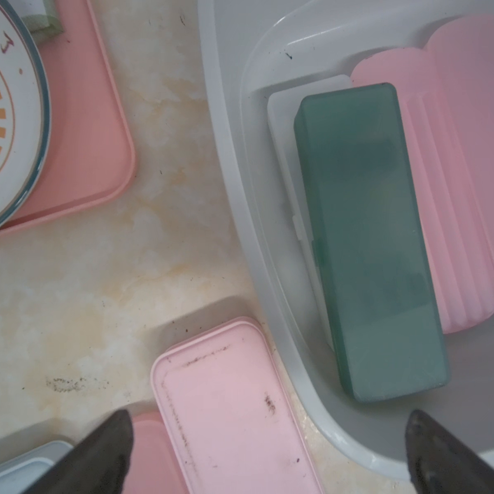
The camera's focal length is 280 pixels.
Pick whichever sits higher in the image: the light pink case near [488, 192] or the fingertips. the light pink case near [488, 192]
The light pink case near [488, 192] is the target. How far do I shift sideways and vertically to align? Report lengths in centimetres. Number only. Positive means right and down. (18.1, -3.4)
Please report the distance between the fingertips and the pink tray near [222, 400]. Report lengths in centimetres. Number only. 11.7
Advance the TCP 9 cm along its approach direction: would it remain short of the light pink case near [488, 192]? yes
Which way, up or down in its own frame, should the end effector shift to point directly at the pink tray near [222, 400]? down
